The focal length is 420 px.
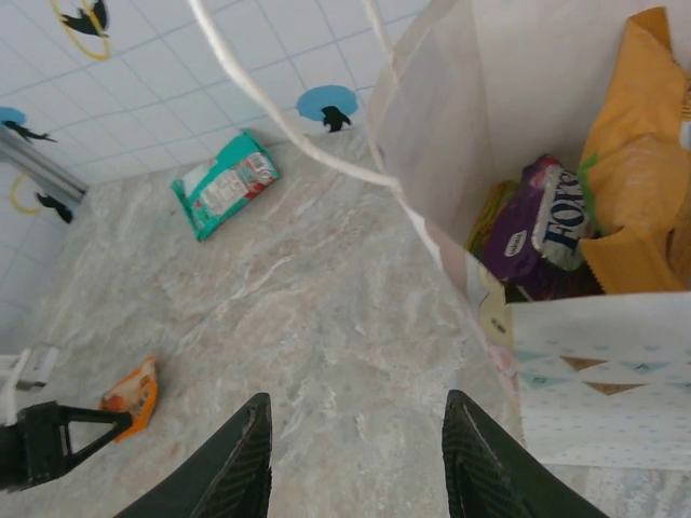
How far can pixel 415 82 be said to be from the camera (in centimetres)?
20.0

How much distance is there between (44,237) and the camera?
0.784m

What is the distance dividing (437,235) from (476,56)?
159 millimetres

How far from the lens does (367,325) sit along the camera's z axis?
1.398 ft

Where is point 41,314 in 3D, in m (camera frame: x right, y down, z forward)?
(-0.489, 0.087, 0.663)

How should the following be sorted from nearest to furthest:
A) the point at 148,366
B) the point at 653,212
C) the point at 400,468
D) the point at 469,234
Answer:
the point at 653,212 < the point at 469,234 < the point at 400,468 < the point at 148,366

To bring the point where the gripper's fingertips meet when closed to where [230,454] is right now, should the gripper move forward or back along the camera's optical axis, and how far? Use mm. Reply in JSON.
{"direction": "back", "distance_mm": 28}

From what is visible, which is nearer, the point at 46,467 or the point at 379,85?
the point at 379,85

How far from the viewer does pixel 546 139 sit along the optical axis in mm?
298

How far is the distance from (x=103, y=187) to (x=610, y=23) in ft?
2.689

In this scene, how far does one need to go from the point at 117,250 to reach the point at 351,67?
1.493 feet

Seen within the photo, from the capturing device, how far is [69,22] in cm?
51.7

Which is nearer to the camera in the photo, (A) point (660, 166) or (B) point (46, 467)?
(A) point (660, 166)

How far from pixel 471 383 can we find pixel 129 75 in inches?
23.09

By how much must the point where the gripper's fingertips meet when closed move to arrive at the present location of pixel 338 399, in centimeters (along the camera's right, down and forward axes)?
(-1.3, 9.8, 30.5)

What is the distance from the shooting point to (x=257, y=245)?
54.3 cm

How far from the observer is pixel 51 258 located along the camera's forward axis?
79.0cm

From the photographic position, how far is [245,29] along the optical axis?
0.498 meters

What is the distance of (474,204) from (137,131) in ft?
1.958

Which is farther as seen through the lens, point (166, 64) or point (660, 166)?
point (166, 64)

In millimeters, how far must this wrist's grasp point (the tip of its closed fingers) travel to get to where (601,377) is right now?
83

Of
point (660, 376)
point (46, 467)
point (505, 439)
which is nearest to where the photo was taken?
point (505, 439)

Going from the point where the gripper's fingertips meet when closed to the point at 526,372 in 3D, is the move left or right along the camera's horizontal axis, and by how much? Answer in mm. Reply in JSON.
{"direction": "right", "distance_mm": 56}

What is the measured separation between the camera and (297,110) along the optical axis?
1.965 ft

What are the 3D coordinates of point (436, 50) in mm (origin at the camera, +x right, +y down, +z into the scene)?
(43, -105, 210)

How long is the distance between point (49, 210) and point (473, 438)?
3.100 feet

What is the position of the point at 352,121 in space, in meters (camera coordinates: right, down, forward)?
(0.004, -0.197, 0.603)
